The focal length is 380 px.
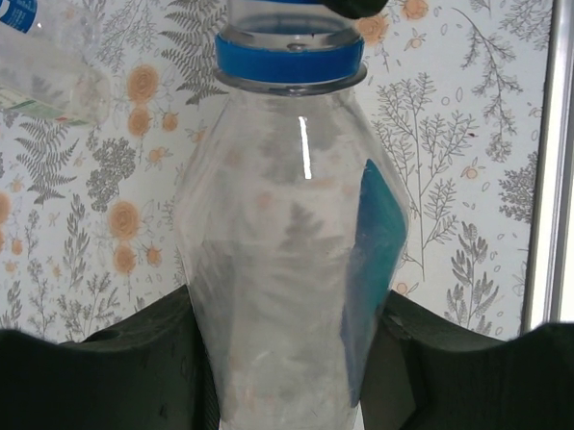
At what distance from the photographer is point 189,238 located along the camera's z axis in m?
0.085

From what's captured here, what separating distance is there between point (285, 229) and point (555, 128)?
0.295 m

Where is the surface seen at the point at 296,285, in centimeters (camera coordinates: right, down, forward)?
(0.2, 1.5, 7.9)

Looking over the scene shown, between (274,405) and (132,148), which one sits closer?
(274,405)

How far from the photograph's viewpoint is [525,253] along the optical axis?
284 millimetres

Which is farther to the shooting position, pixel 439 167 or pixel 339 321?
pixel 439 167

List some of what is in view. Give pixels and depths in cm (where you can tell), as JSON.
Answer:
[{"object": "blue collar ring", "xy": [290, 60]}, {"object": "clear crinkly bottle", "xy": [270, 238]}, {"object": "metal frame rail", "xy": [560, 160], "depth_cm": 27.9}]

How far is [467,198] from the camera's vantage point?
0.977ft

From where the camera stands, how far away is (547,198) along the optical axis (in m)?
0.281

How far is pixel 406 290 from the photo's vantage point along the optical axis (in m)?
0.310

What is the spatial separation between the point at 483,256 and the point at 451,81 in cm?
14.3

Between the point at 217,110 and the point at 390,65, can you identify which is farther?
the point at 217,110

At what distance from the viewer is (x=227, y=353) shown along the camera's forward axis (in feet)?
0.301

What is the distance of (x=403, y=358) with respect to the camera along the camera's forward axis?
7.4 cm

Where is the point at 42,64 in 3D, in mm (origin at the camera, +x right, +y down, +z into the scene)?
(-237, -146, 363)

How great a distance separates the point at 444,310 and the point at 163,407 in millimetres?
277

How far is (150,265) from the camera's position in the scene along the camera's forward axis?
0.390 m
